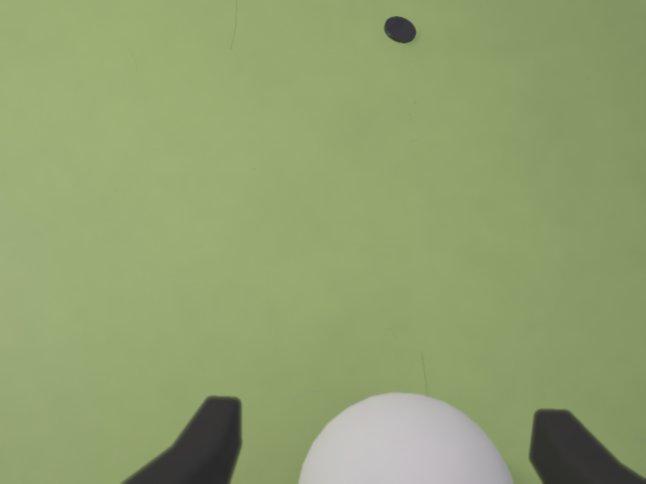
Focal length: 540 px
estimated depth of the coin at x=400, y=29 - 30 centimeters
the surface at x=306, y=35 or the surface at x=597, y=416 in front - the surface at x=597, y=416
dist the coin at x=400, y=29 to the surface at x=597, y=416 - 22 centimeters
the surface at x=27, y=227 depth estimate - 21 centimeters
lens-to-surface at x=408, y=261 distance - 24 centimeters
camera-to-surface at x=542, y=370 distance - 23 centimeters
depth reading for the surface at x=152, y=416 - 19 centimeters
